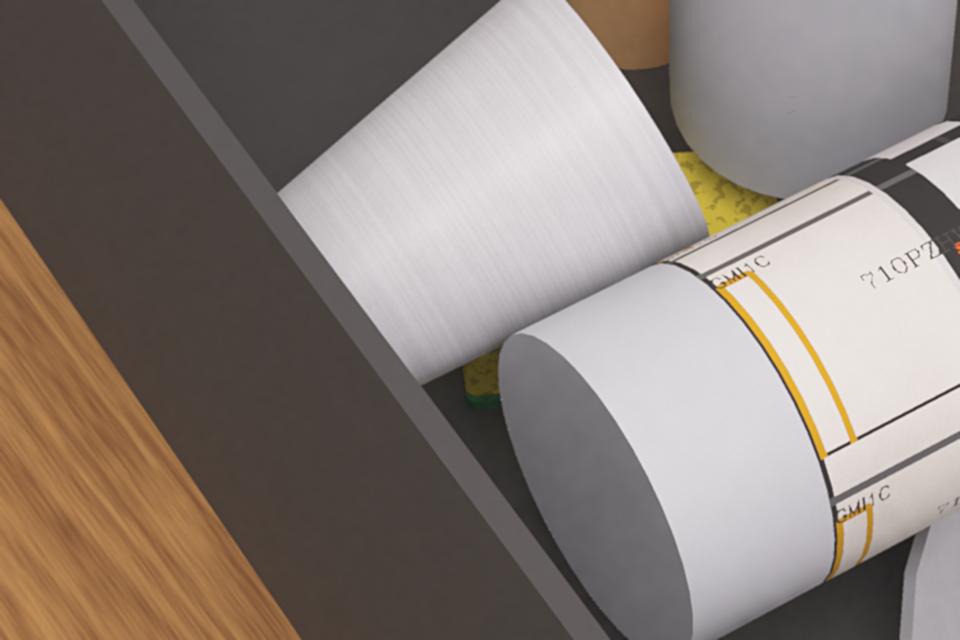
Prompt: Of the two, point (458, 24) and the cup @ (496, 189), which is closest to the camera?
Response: Pretty sure it's the cup @ (496, 189).

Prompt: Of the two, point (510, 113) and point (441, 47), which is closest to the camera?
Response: Pretty sure it's point (510, 113).

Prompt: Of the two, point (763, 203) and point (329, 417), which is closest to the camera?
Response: Pretty sure it's point (329, 417).

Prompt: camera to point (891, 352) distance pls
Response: Estimated at 830 mm.

